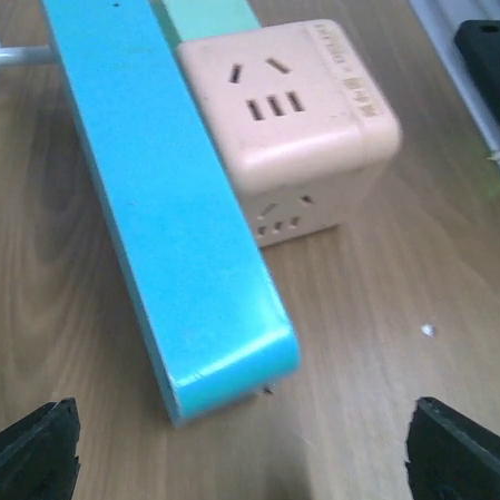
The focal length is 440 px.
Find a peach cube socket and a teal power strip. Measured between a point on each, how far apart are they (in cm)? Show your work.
Peach cube socket: at (295, 121), depth ≈ 12.8 cm
Teal power strip: at (172, 212), depth ≈ 11.4 cm
Offset in the image plane ≈ 4.5 cm
Depth offset = 12.8 − 11.4 = 1.4 cm
Distance = √(offset in the image plane² + depth offset²) = √(4.5² + 1.4²) = 4.7 cm
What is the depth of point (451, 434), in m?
0.075
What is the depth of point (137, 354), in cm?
14.6
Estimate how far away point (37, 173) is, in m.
0.185
